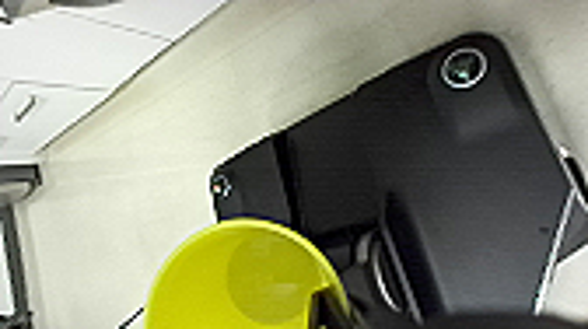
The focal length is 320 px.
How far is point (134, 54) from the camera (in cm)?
117.7
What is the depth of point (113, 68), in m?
1.243
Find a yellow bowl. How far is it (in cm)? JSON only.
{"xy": [243, 274], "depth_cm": 17.8}
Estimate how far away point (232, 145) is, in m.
1.126
